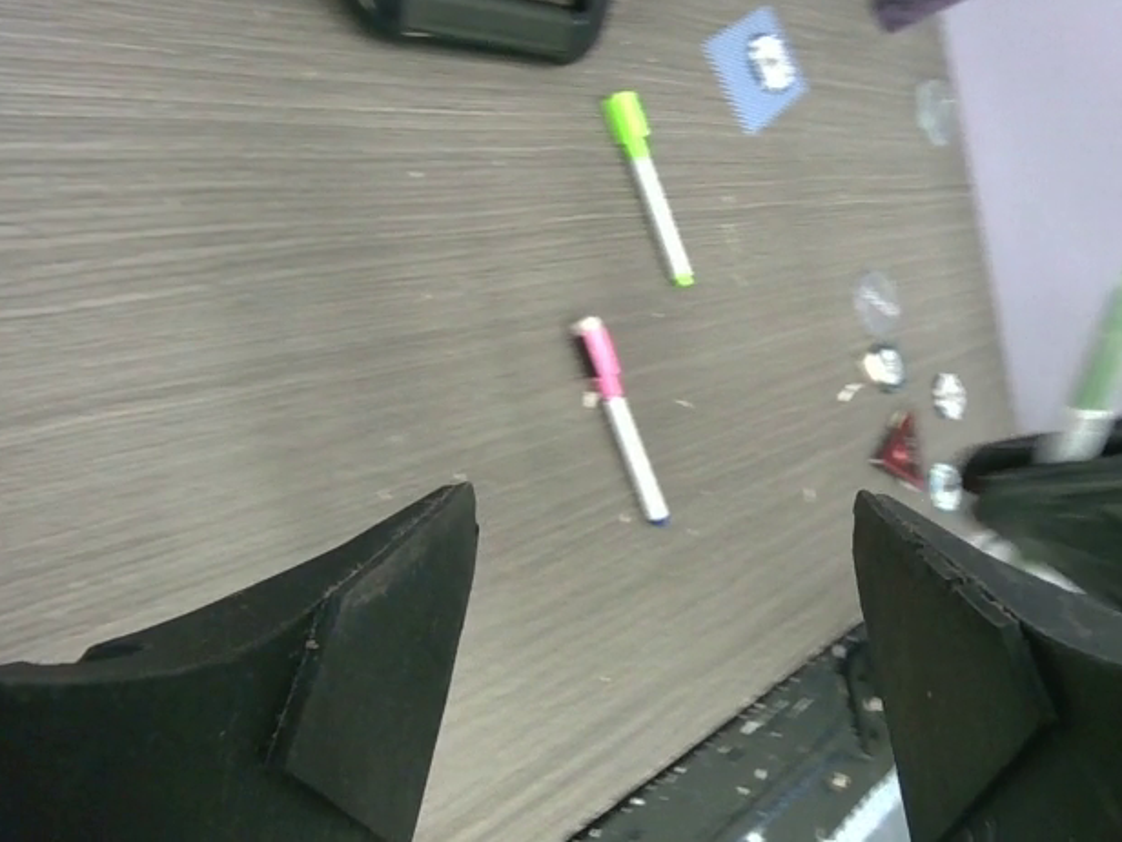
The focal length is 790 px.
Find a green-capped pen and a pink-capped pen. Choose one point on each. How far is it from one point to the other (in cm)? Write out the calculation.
Green-capped pen: pixel (625, 112), depth ≈ 41.4 cm
Pink-capped pen: pixel (592, 332), depth ≈ 38.1 cm
Difference across the image ≈ 12.0 cm
Depth difference = 41.4 − 38.1 = 3.3 cm
Straight-line distance = √(difference across the image² + depth difference²) = √(12.0² + 3.3²) = 12.4 cm
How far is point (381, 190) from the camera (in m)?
0.325
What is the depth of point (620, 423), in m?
0.394
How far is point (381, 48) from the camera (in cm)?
33.0
